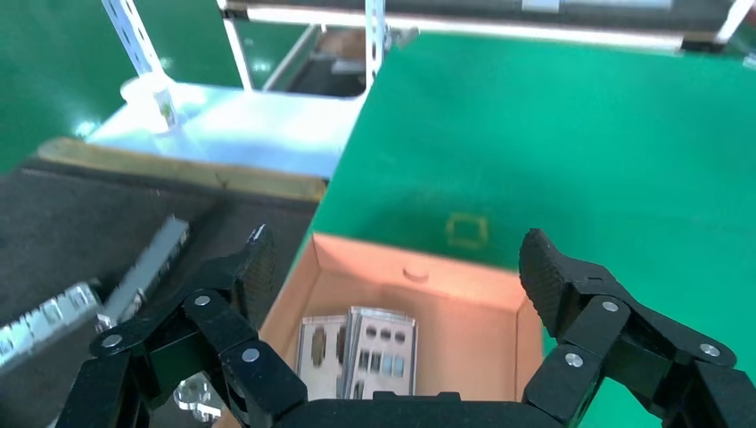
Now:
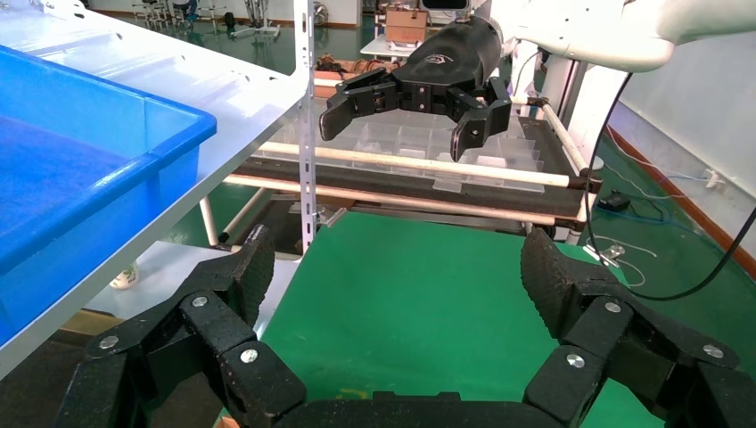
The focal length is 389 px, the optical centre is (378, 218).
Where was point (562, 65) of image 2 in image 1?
out of view
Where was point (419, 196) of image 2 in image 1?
[504, 18]
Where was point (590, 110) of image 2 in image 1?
out of view
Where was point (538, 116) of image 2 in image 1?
out of view
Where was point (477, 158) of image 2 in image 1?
out of view
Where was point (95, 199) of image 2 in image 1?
out of view
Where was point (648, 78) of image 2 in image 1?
out of view
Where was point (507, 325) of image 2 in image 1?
[657, 145]
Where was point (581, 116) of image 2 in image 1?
out of view
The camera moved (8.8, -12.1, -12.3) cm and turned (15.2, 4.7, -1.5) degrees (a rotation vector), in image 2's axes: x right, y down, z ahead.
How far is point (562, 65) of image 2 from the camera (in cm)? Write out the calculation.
Same point in image 1: out of view, so can't triangulate
Depth by eye ≈ 184.2 cm
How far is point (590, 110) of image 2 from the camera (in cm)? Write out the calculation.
Same point in image 1: out of view, so can't triangulate
Depth by eye ≈ 159.2 cm
